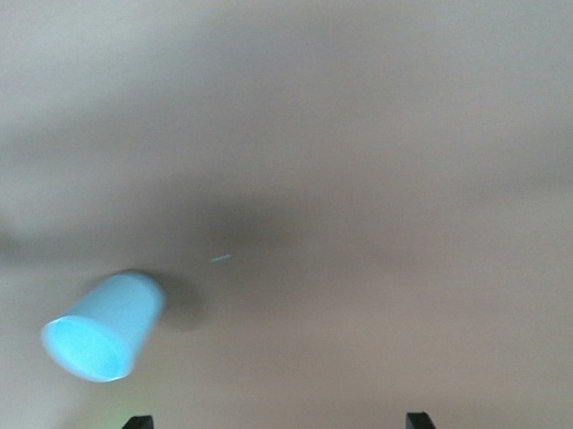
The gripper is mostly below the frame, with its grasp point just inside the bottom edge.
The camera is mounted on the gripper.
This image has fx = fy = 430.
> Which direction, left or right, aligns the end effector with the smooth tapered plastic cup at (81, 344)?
Left.
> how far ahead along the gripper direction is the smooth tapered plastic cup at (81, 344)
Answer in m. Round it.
Approx. 0.22m.
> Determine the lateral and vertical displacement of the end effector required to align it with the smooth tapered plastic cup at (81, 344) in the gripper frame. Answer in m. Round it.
0.19m to the left, 0.04m down.
